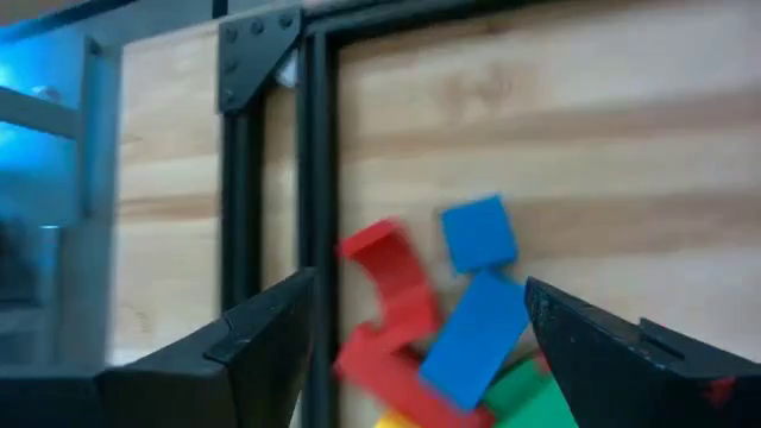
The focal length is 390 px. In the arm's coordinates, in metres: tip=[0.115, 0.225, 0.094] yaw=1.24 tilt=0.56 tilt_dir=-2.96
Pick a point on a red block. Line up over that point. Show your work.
Red block: at (387, 268)
Where the gripper would land: (460, 278)
Offset right in the picture ≈ -0.037 m
Offset up in the picture ≈ 0.005 m
Picture right, in the arm's axes = (cos(yaw), sin(yaw)) = (cos(1.24), sin(1.24)) = (0.325, 0.946)
Picture up, in the arm's axes = (-sin(yaw), cos(yaw)) = (-0.946, 0.325)
Move = offset right * picture right + offset up * picture up = -0.037 * (0.325, 0.946) + 0.005 * (-0.946, 0.325) = (-0.017, -0.033) m
Target = tip + move = (0.115, 0.225) + (-0.017, -0.033) = (0.098, 0.192) m
Length of the move = sqrt((-0.017)^2 + (-0.033)^2) = 0.037 m
Already lined up (within 0.02 m)? 0.037 >= 0.02, so no
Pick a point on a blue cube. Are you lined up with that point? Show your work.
Blue cube: at (478, 232)
Where the gripper would land: (460, 278)
Offset right in the picture ≈ 0.012 m
Offset up in the picture ≈ 0.022 m
Picture right, in the arm's axes = (cos(yaw), sin(yaw)) = (cos(1.24), sin(1.24)) = (0.325, 0.946)
Picture up, in the arm's axes = (-sin(yaw), cos(yaw)) = (-0.946, 0.325)
Move = offset right * picture right + offset up * picture up = 0.012 * (0.325, 0.946) + 0.022 * (-0.946, 0.325) = (-0.017, 0.019) m
Target = tip + move = (0.115, 0.225) + (-0.017, 0.019) = (0.098, 0.244) m
Length of the move = sqrt((-0.017)^2 + 0.019^2) = 0.025 m
Lined up (within 0.02 m)? 0.025 >= 0.02, so no
